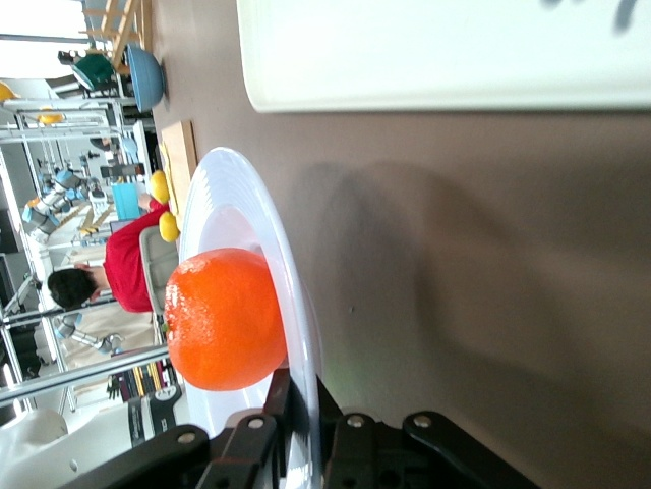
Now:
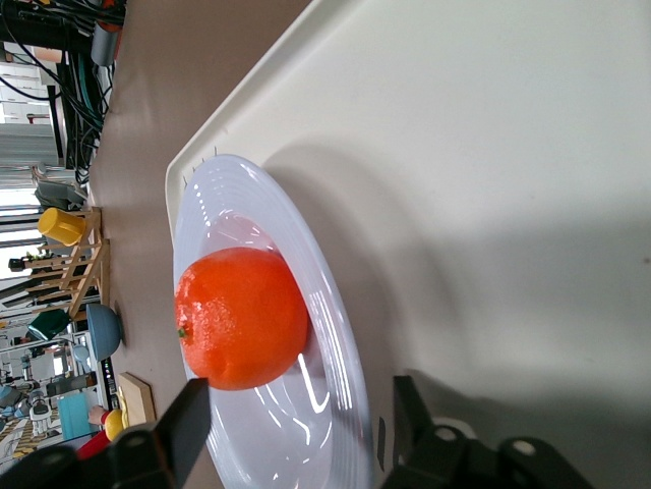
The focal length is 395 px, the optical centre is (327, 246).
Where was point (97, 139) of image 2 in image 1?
out of view
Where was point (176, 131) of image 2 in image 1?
out of view
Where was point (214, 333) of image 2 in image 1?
moved
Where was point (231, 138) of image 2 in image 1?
out of view
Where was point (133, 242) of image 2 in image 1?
out of view
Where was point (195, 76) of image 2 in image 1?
out of view
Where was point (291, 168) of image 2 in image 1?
out of view
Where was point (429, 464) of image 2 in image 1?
on the gripper
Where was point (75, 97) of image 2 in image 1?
out of view
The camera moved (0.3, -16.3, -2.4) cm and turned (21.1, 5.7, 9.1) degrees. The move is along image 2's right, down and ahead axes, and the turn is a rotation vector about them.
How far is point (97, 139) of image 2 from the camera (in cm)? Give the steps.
Match in image 1: out of view, so can't triangulate
Estimated depth ≈ 81.3 cm
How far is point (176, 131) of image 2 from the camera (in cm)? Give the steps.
Match in image 1: out of view, so can't triangulate
Estimated depth ≈ 37.5 cm
